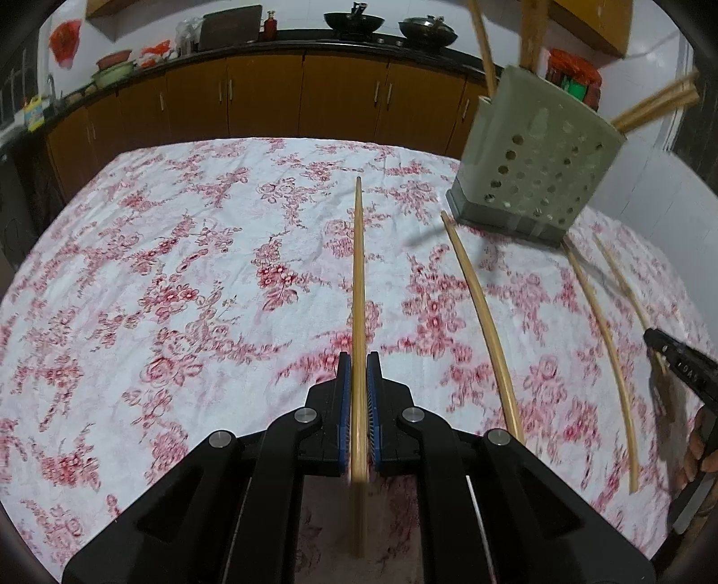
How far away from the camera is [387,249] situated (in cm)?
18.4

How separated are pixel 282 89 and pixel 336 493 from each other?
4.554 feet

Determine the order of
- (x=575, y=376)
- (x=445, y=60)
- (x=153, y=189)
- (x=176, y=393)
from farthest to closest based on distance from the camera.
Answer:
(x=445, y=60) > (x=153, y=189) > (x=575, y=376) > (x=176, y=393)

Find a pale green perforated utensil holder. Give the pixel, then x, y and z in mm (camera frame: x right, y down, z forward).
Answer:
(533, 152), at (131, -104, 157)

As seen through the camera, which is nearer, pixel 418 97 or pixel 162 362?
pixel 162 362

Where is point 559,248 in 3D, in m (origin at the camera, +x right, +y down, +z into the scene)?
(0.208, -0.045, 0.229)

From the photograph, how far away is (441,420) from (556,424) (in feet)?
0.35

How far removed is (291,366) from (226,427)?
0.04 metres

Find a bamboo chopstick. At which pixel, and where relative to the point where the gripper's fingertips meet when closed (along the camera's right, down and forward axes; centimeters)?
(359, 287), offset (0.1, -3.7, 2.7)

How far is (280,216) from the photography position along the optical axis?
192 mm

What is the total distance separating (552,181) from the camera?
6.85 inches

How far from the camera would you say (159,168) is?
23.2cm

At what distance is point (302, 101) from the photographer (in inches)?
41.01

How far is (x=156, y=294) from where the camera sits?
0.445 feet

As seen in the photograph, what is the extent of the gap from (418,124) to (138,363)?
1.38 m

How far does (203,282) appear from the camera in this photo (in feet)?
0.48

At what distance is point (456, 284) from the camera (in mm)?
172

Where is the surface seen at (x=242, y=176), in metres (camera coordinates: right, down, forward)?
(-0.107, -0.107, 0.226)

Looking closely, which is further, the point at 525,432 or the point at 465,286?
the point at 465,286
